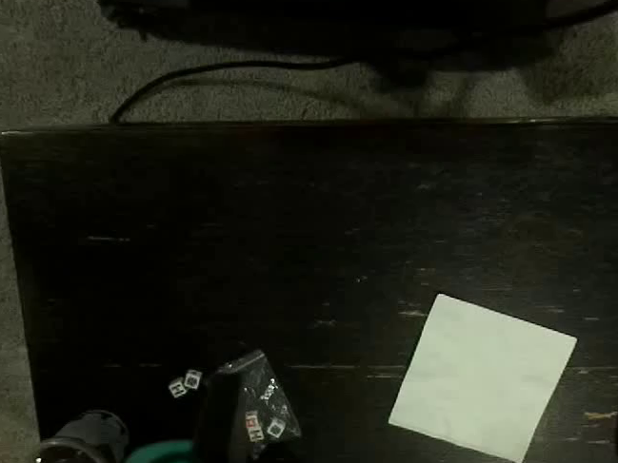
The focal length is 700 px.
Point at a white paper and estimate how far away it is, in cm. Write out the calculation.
Position in the image: (487, 364)
Edges: (412, 357), (547, 402)
Apparent span = √((547 − 412)² + (402 − 357)²) = 142 px
Real span ≈ 16.0 cm
Distance = focal length × real span ÷ apparent span = 700 × 16.0 ÷ 142 = 78.9 cm
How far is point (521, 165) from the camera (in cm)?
72.6
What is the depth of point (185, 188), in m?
0.775
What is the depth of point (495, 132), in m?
0.721
